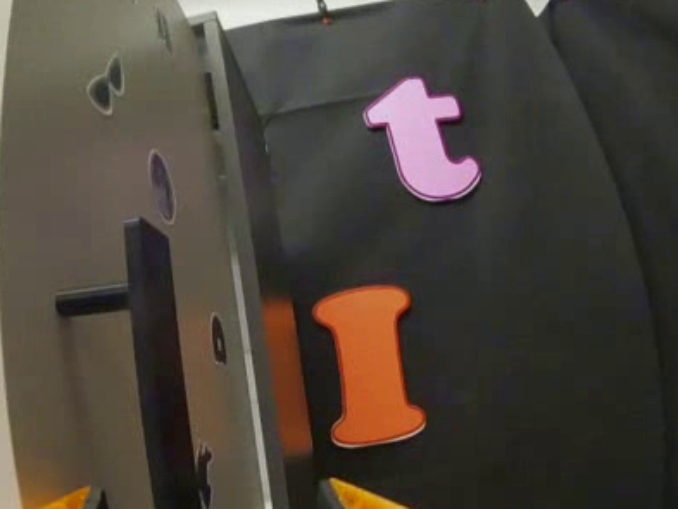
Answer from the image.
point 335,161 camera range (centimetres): 87
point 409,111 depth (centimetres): 87
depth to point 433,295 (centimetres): 81
